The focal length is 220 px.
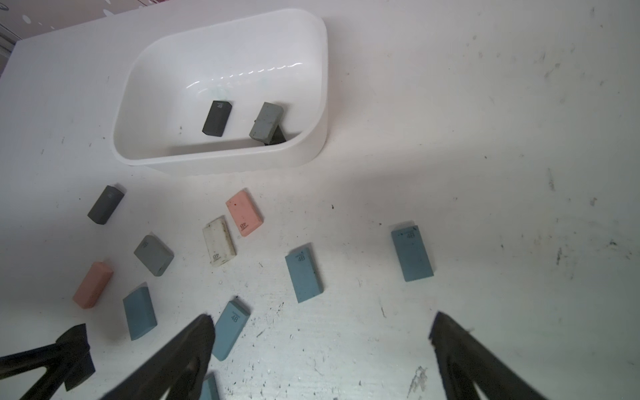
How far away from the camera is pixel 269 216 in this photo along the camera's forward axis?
10.05 inches

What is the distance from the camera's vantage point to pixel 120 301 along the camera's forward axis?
0.27m

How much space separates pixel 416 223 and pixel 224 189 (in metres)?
0.22

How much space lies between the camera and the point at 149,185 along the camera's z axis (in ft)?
0.99

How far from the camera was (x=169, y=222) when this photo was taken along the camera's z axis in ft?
0.92

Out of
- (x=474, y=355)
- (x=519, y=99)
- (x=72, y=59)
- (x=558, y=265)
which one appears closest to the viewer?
(x=474, y=355)

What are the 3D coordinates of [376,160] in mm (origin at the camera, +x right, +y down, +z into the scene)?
(61, -38, 248)

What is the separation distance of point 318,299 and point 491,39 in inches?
13.09

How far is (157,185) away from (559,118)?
1.525 feet

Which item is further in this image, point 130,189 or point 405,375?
point 130,189

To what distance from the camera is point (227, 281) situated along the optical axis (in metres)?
0.24

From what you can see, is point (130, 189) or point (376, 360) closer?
point (376, 360)

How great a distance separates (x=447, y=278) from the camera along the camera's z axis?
8.03 inches

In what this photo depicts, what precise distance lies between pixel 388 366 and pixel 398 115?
0.23 m

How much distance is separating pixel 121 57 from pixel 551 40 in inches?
24.61

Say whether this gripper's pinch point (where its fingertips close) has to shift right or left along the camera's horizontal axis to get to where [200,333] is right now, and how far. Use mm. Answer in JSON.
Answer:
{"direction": "left", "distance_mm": 47}

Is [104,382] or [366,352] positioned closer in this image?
[366,352]

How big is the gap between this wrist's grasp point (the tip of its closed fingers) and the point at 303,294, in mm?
127

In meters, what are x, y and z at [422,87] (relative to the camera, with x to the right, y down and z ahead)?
(0.117, -0.119, 0.260)

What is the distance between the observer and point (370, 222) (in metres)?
0.23

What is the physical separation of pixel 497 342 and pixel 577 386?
5.4 cm

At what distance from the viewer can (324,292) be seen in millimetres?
222

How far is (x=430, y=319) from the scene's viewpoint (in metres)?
0.20

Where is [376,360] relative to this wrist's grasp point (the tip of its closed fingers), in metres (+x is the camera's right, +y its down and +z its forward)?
(0.048, 0.083, 0.103)

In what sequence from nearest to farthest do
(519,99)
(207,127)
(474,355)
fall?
(474,355)
(519,99)
(207,127)

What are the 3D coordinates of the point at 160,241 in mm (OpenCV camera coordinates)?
(-198, 50, 275)

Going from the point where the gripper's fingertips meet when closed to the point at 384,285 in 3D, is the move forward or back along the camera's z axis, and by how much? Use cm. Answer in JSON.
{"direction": "forward", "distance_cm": 11.8}
